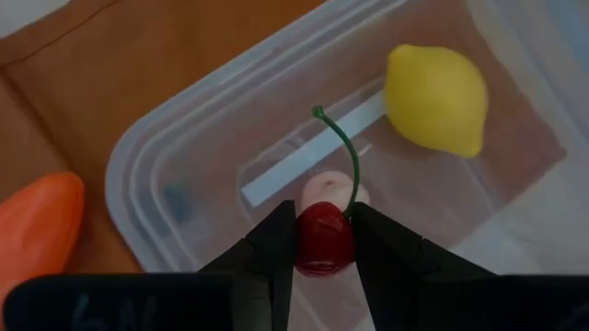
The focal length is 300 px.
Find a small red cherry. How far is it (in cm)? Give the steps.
Pixel: (324, 228)
Opposite edges: (324, 201), (324, 276)
Span in pixels = 276 − 201 = 75 px
Real span ≈ 2.4 cm
Distance = focal length × real span / span in pixels = 300 × 2.4 / 75 = 9.6 cm
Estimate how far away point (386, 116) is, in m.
0.166
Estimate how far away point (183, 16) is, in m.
0.161
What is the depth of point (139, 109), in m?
0.157
